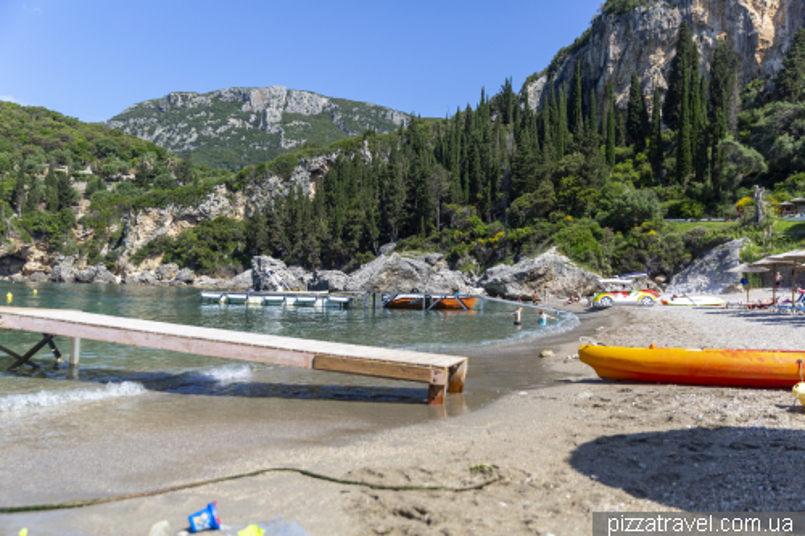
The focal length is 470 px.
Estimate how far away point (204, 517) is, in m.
3.613
